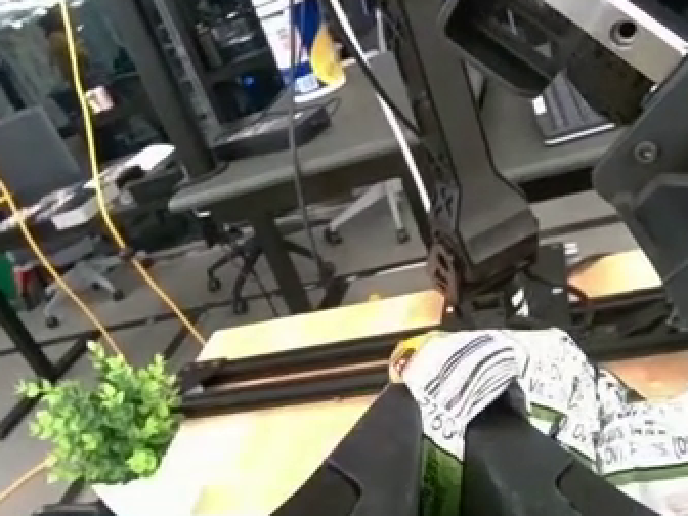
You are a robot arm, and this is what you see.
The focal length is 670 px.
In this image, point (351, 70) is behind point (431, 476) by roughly one hundred fourteen centimetres.
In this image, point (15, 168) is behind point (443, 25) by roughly three hundred thirty centimetres.
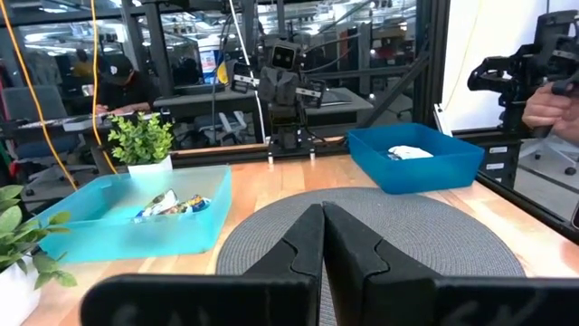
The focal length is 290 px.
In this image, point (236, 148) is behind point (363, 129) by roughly seventeen centimetres.
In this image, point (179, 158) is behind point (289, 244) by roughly seventy-four centimetres.
